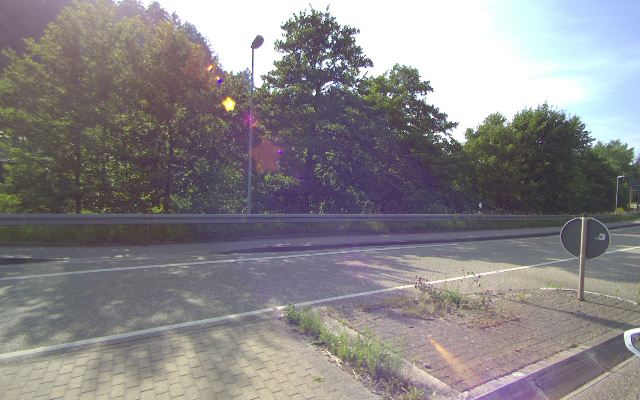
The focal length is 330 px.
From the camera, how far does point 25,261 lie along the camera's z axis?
748cm

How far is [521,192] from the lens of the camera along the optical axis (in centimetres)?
3103

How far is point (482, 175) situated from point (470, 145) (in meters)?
2.69

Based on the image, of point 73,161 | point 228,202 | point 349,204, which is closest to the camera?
point 73,161

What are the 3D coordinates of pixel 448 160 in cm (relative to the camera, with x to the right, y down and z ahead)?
(856, -274, 2235)

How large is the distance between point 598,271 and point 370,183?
1119cm

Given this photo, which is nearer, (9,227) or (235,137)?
(9,227)

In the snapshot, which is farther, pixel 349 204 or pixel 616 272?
pixel 349 204

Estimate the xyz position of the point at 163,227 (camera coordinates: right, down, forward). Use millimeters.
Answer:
(-5146, 772, 10641)

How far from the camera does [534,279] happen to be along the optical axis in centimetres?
649

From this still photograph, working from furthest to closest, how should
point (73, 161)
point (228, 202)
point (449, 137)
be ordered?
point (449, 137)
point (228, 202)
point (73, 161)

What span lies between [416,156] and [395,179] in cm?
214

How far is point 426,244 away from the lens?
464 inches

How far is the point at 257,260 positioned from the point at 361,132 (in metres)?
11.6

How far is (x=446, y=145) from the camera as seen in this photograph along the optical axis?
27.3m

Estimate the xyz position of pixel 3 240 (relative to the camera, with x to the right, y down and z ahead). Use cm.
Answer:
(-855, 98, 880)

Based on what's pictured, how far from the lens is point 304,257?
8.63m

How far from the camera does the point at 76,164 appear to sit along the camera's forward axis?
11.5 metres

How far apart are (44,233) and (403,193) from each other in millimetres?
17834

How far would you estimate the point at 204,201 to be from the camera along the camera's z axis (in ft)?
47.2

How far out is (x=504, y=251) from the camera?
34.0 ft

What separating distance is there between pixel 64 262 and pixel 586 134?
62886 millimetres

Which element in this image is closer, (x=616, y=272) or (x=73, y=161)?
(x=616, y=272)
